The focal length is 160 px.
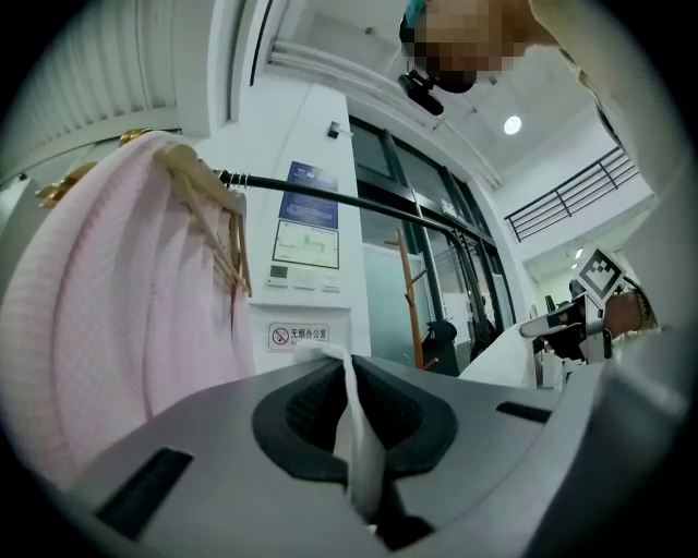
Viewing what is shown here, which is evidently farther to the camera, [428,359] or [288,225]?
[428,359]

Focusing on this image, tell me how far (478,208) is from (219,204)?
16.367 ft

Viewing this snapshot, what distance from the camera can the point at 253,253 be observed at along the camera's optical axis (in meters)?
0.63

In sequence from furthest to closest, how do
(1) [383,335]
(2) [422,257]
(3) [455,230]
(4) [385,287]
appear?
(3) [455,230], (2) [422,257], (4) [385,287], (1) [383,335]

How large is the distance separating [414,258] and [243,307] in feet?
5.23

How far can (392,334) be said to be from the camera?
1226 mm

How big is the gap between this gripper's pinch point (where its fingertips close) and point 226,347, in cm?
27.9

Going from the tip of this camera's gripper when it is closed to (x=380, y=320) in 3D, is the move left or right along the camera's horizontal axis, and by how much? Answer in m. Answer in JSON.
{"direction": "right", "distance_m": 0.243}

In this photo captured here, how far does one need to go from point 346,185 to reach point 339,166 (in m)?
0.20

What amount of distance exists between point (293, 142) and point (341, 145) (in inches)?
16.41

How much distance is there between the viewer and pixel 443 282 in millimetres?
1673

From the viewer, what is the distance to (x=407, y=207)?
72.47 inches

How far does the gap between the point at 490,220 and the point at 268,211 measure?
4.62 m

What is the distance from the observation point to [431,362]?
23.41 inches

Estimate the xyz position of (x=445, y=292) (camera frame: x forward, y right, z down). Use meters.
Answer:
(1.628, 1.064, 0.189)

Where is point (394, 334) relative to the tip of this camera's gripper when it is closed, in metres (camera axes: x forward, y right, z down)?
(1.123, 0.363, 0.412)

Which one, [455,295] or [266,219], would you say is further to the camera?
[455,295]

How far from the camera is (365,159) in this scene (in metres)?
2.12

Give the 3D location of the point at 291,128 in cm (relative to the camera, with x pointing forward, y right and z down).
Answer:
(101.2, -43.8, -116.9)

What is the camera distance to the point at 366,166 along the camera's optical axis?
204.7cm

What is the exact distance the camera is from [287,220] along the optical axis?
736 millimetres

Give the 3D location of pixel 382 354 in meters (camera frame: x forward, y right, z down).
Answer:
(1.137, 0.259, 0.590)

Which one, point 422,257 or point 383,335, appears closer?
point 383,335

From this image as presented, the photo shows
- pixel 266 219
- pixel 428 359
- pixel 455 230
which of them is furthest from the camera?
pixel 455 230

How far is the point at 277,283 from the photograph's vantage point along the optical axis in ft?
2.06

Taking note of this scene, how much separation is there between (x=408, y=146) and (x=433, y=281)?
10.398 ft

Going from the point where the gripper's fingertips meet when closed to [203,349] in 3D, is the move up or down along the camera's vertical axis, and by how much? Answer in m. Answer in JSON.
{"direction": "down", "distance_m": 0.026}
